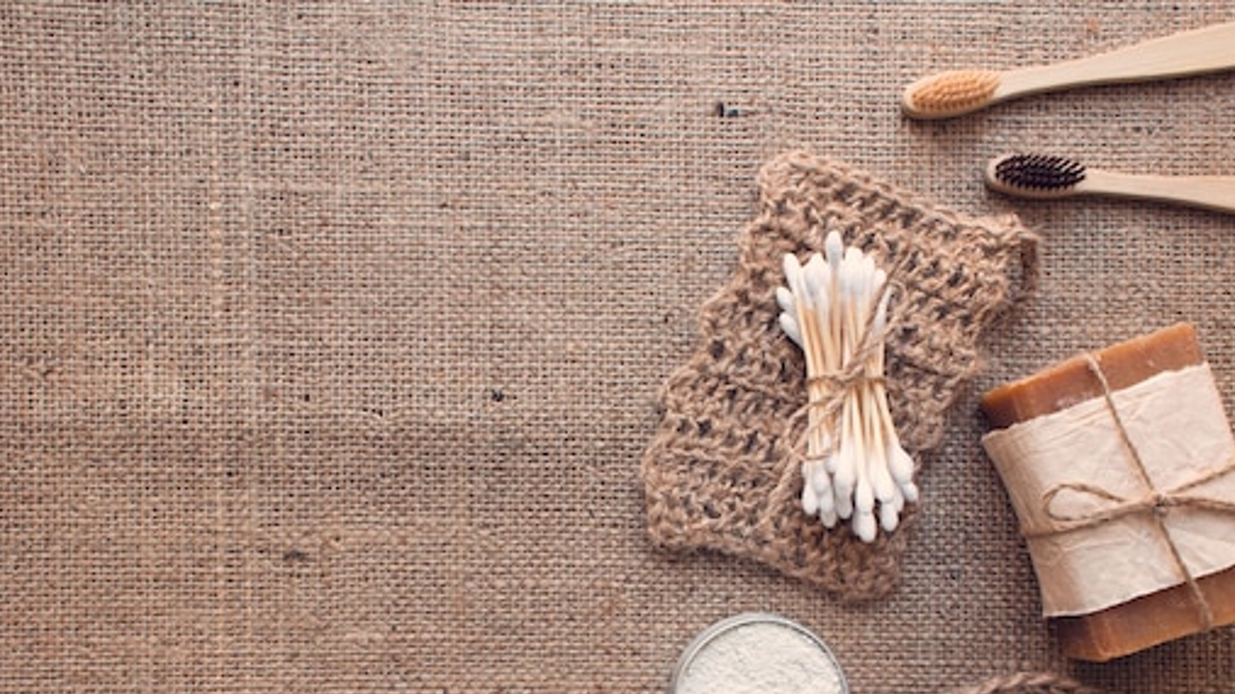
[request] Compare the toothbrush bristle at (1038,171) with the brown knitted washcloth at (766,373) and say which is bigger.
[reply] the brown knitted washcloth
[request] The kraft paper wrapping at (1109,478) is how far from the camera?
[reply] 0.48 meters
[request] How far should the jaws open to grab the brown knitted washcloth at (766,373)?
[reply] 0.08 meters
